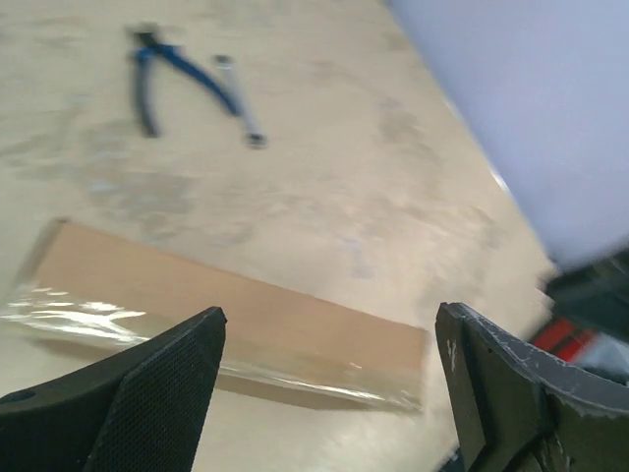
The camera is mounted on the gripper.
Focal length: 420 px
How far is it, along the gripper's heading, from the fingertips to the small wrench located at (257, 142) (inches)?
14.3 inches in the pointing direction.

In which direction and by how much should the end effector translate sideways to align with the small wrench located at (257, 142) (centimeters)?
About 12.1 centimeters left.

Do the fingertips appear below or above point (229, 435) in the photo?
In the photo, the fingertips are above point (229, 435).

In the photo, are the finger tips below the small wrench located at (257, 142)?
Yes.

